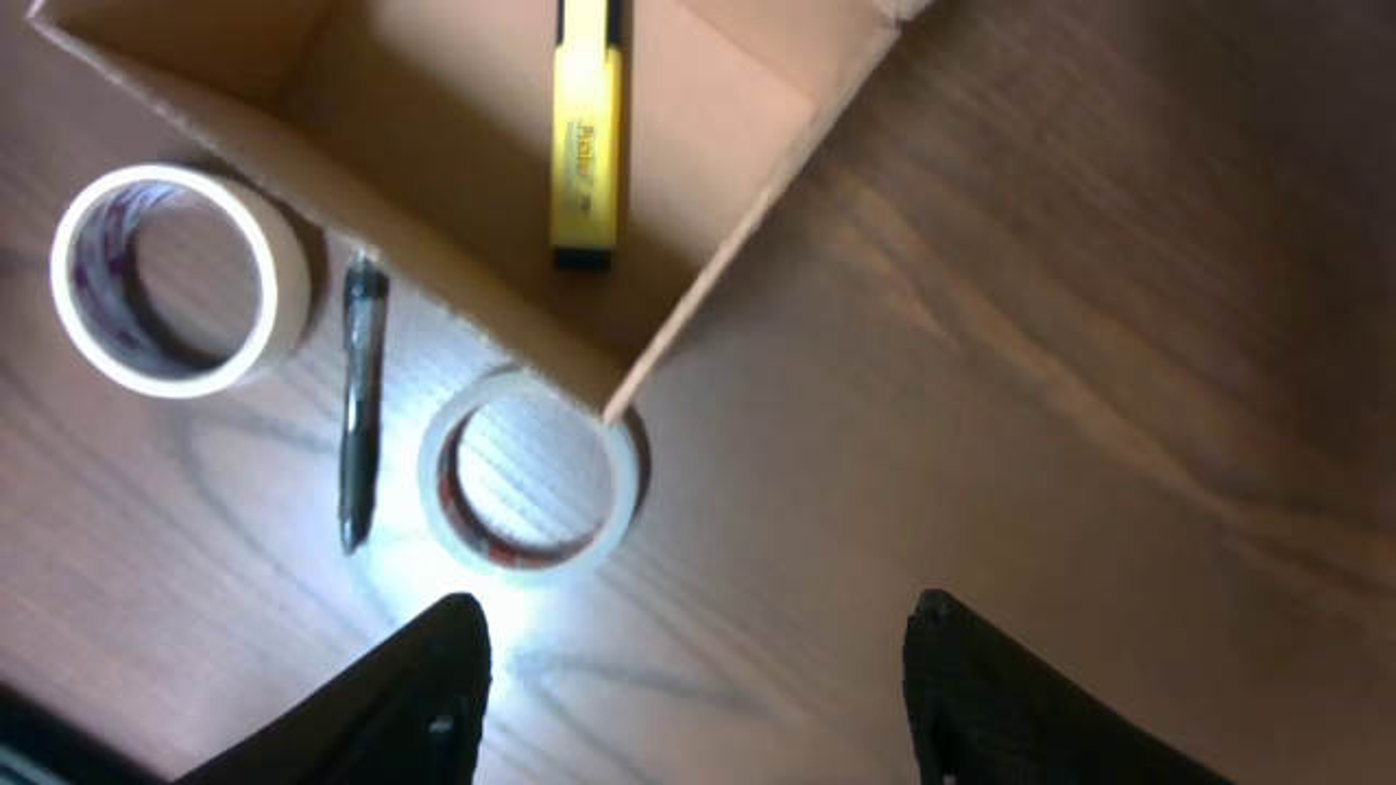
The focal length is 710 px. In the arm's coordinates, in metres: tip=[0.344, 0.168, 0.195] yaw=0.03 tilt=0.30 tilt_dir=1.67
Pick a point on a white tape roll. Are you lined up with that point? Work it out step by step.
White tape roll: pixel (94, 254)
Spot straight below the gripper: (705, 410)
Offset right in the picture ≈ -0.246 m
Offset up in the picture ≈ 0.065 m
Picture right, in the arm's axes = (cos(yaw), sin(yaw)) = (cos(0.03), sin(0.03)) = (1.000, 0.030)
Picture up, in the arm's axes = (-sin(yaw), cos(yaw)) = (-0.030, 1.000)
Move = offset right × picture right + offset up × picture up = -0.246 × (1.000, 0.030) + 0.065 × (-0.030, 1.000) = (-0.248, 0.058) m
Target = tip + move = (0.344, 0.168) + (-0.248, 0.058) = (0.096, 0.226) m
Distance to move = √((-0.248)² + 0.058²) = 0.255 m
Lined up (within 0.02 m)? 0.255 ≥ 0.02, so no
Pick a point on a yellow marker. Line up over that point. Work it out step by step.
Yellow marker: pixel (590, 110)
Spot straight below the gripper: (705, 410)
Offset right in the picture ≈ -0.043 m
Offset up in the picture ≈ 0.117 m
Picture right, in the arm's axes = (cos(yaw), sin(yaw)) = (cos(0.03), sin(0.03)) = (1.000, 0.030)
Picture up, in the arm's axes = (-sin(yaw), cos(yaw)) = (-0.030, 1.000)
Move = offset right × picture right + offset up × picture up = -0.043 × (1.000, 0.030) + 0.117 × (-0.030, 1.000) = (-0.047, 0.116) m
Target = tip + move = (0.344, 0.168) + (-0.047, 0.116) = (0.297, 0.284) m
Distance to move = √((-0.047)² + 0.116²) = 0.125 m
Lined up before the move (within 0.02 m)? 0.125 ≥ 0.02, so no
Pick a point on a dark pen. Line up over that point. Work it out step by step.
Dark pen: pixel (365, 282)
Spot straight below the gripper: (705, 410)
Offset right in the picture ≈ -0.141 m
Offset up in the picture ≈ 0.054 m
Picture right, in the arm's axes = (cos(yaw), sin(yaw)) = (cos(0.03), sin(0.03)) = (1.000, 0.030)
Picture up, in the arm's axes = (-sin(yaw), cos(yaw)) = (-0.030, 1.000)
Move = offset right × picture right + offset up × picture up = -0.141 × (1.000, 0.030) + 0.054 × (-0.030, 1.000) = (-0.143, 0.050) m
Target = tip + move = (0.344, 0.168) + (-0.143, 0.050) = (0.201, 0.218) m
Distance to move = √((-0.143)² + 0.050²) = 0.151 m
Lined up before the move (within 0.02 m)? 0.151 ≥ 0.02, so no
